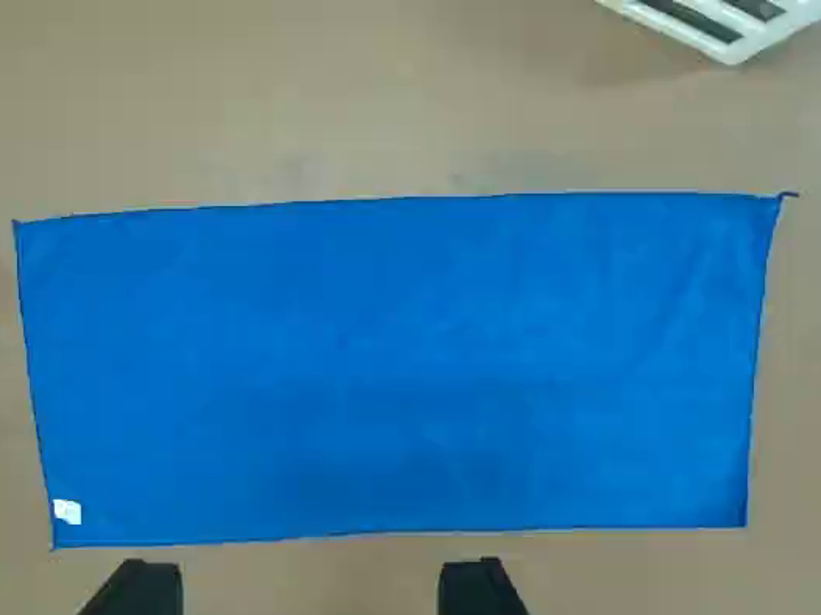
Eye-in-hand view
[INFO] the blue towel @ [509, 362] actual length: 740 mm
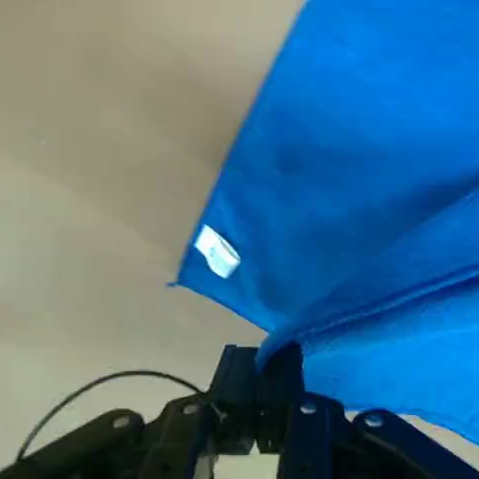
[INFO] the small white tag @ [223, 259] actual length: 35 mm
